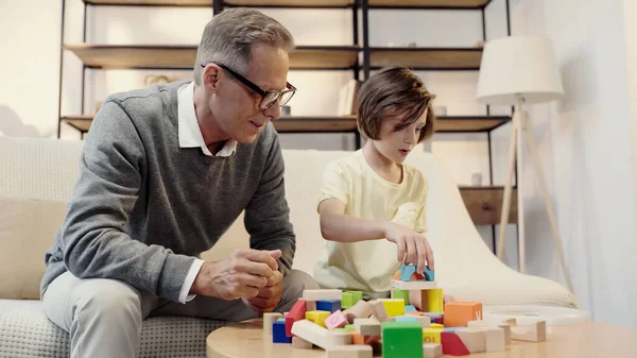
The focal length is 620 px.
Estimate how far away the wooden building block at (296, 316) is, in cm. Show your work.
Edges: (306, 301), (285, 332)
Real size: about 6.1 cm
Size in pixels = sqrt((306 - 285)^2 + (332 - 301)^2) = 37 px
Depth = focal length * real size / size in pixels = 620 * 6.1 / 37 = 102.2 cm
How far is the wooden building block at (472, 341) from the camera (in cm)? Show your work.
Edges: (454, 331), (484, 331)
Real size: about 4.2 cm
Size in pixels = 484 - 454 = 30 px
Depth = focal length * real size / size in pixels = 620 * 4.2 / 30 = 86.8 cm
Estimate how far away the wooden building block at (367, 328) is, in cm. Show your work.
Edges: (354, 326), (381, 326)
Real size: about 3.7 cm
Size in pixels = 381 - 354 = 27 px
Depth = focal length * real size / size in pixels = 620 * 3.7 / 27 = 85.0 cm
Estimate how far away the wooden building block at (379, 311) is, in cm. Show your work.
Edges: (374, 301), (382, 322)
Real size: about 3.5 cm
Size in pixels = sqrt((382 - 374)^2 + (322 - 301)^2) = 22 px
Depth = focal length * real size / size in pixels = 620 * 3.5 / 22 = 98.6 cm
